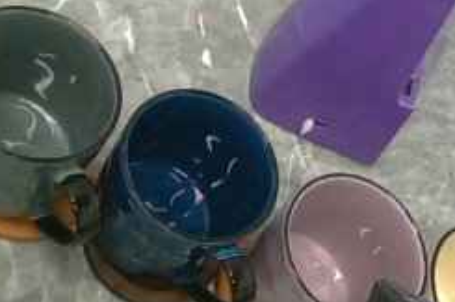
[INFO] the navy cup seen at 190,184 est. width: 9.0 centimeters
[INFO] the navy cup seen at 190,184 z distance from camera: 44.6 centimeters
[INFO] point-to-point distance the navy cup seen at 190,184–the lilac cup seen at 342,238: 9.9 centimeters
